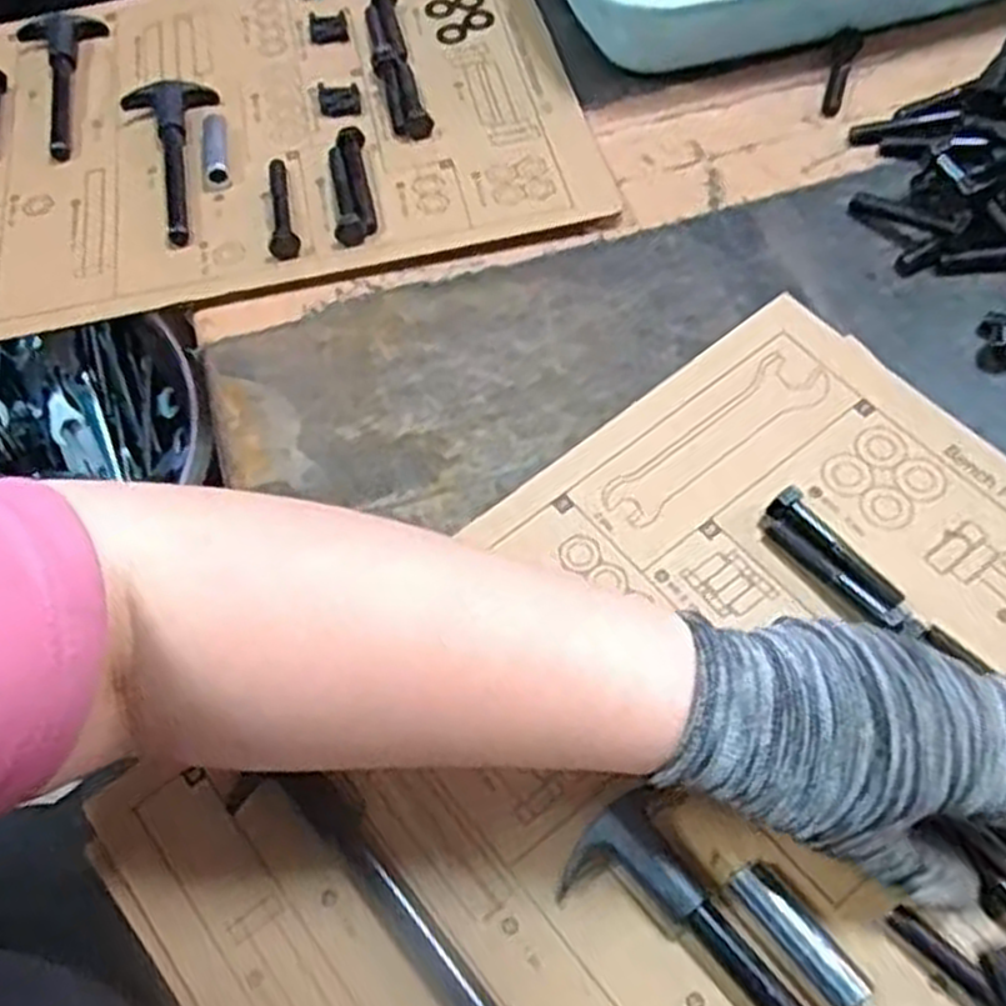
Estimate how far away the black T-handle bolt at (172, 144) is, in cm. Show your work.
Opposite edges: (133, 89), (187, 245)
Real span ≈ 9.5 cm
Span in pixels = sqrt((187 - 133)^2 + (245 - 89)^2) = 165 px
Focal length ≈ 980 px
Distance from the camera = focal length * real span / span in pixels = 980 * 9.5 / 165 = 56.4 cm
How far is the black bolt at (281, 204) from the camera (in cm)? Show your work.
Opposite edges: (281, 160), (281, 261)
Real span ≈ 5.5 cm
Span in pixels = 261 - 160 = 101 px
Distance from the camera = focal length * real span / span in pixels = 980 * 5.5 / 101 = 53.4 cm
